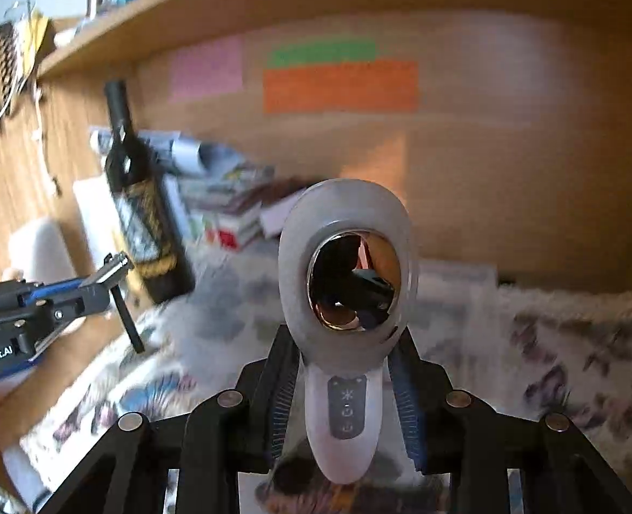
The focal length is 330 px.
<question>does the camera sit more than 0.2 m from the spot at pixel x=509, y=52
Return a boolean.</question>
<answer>True</answer>
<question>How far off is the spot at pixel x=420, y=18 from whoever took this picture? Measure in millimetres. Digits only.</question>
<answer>288</answer>
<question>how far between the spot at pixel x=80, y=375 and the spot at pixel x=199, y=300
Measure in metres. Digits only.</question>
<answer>0.175</answer>
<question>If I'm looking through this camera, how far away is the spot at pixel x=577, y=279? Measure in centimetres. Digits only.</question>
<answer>34.7</answer>
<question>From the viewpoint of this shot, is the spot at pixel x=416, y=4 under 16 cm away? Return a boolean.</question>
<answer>False</answer>
